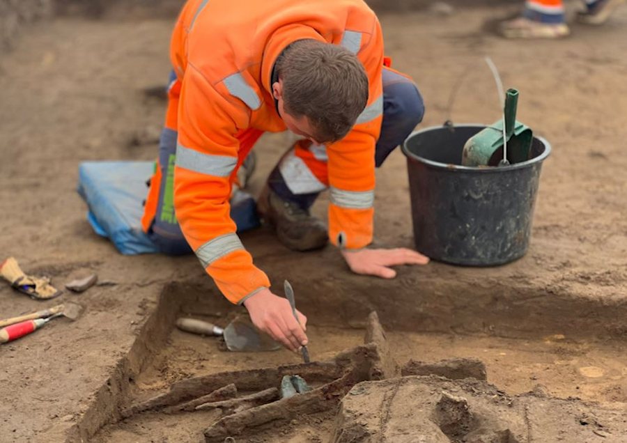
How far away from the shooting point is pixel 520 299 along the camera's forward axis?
10.7 ft

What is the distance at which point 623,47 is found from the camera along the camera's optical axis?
21.6 ft

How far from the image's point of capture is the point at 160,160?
11.7 feet

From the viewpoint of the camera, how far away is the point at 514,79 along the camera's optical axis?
5840 millimetres

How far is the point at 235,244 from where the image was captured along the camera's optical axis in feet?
9.59

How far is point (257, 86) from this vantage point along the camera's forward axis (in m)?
2.76

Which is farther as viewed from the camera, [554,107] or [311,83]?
[554,107]

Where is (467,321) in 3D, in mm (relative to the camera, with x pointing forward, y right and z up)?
(3338, 609, -397)

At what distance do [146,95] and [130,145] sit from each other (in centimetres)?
98

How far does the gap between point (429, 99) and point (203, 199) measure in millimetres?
2965

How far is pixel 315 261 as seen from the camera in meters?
3.52

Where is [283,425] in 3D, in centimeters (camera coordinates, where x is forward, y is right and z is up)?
(272, -10, -66)

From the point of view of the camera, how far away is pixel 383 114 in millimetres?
3314

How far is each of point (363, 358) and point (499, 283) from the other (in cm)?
73

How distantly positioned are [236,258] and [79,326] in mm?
704

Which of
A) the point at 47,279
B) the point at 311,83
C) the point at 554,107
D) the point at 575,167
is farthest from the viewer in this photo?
the point at 554,107

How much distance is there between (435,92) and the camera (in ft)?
18.6

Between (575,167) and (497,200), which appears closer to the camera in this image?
(497,200)

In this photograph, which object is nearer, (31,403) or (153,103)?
(31,403)

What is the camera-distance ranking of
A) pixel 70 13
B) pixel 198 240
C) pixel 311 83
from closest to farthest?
1. pixel 311 83
2. pixel 198 240
3. pixel 70 13

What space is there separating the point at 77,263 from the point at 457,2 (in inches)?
218

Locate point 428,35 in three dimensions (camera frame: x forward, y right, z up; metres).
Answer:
(7.10, 0.97, 1.57)

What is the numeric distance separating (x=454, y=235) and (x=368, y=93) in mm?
946
